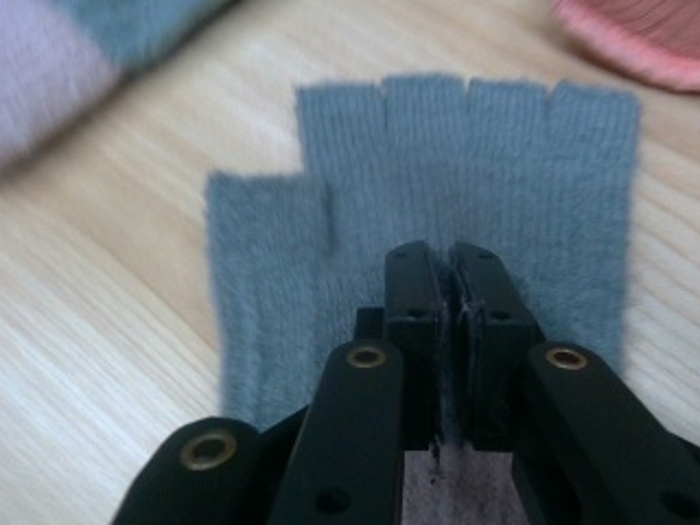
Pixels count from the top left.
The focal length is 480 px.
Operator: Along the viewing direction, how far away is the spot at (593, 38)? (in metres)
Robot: approximately 0.134 m
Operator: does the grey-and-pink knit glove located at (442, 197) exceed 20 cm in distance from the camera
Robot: no
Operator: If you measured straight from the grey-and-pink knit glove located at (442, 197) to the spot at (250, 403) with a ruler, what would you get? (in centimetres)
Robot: approximately 6.0 cm
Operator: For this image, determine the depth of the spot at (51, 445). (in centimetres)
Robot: approximately 11.7 cm
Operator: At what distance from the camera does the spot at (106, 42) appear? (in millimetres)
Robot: approximately 142 mm
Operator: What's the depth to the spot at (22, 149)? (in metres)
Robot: approximately 0.136 m
